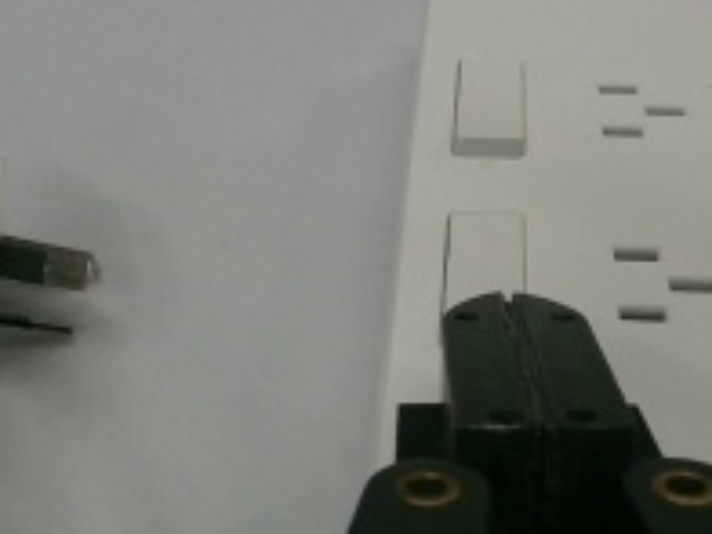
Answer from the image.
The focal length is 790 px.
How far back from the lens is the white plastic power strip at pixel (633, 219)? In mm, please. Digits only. 138
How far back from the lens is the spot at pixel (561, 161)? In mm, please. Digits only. 149
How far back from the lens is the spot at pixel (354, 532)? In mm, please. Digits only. 65
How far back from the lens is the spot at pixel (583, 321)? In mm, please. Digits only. 95
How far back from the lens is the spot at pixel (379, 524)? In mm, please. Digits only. 66
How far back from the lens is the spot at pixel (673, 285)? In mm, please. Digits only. 131
